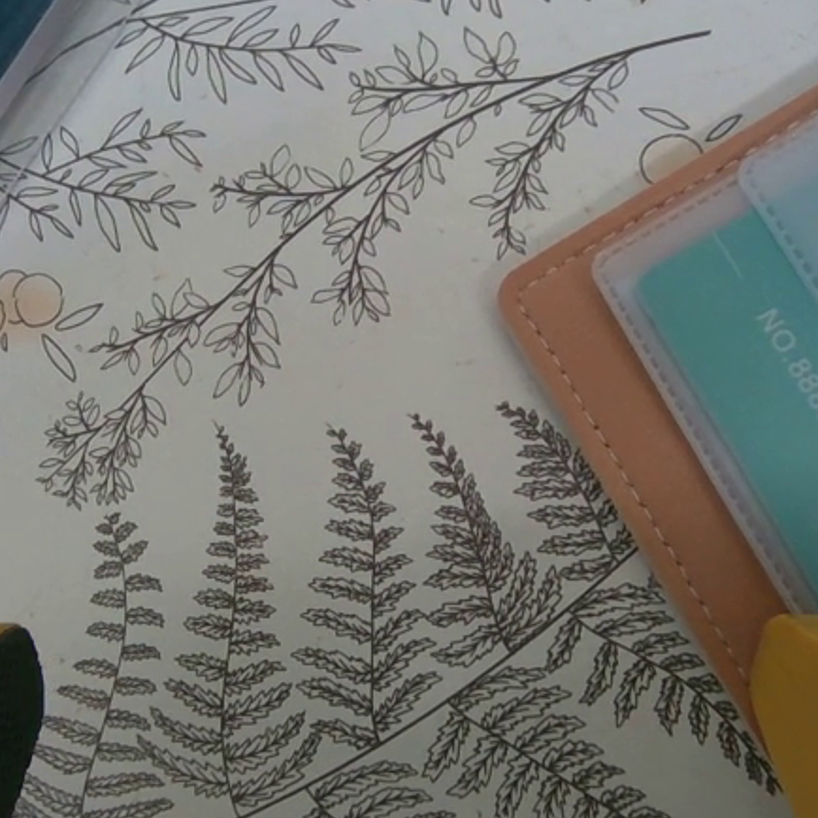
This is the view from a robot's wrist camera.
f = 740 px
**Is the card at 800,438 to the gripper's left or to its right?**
right

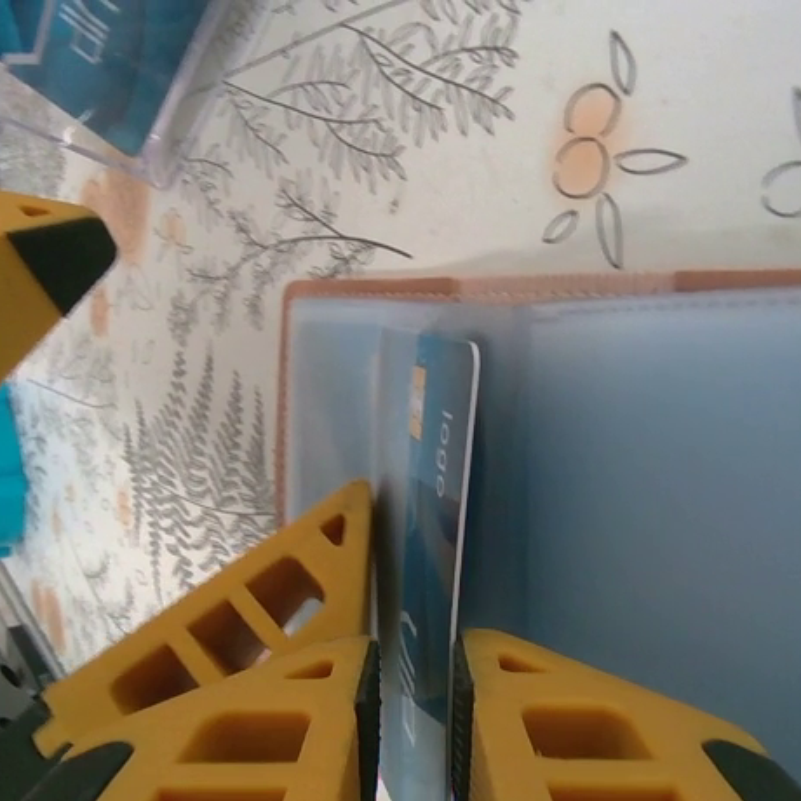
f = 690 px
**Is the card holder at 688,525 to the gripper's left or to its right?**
right

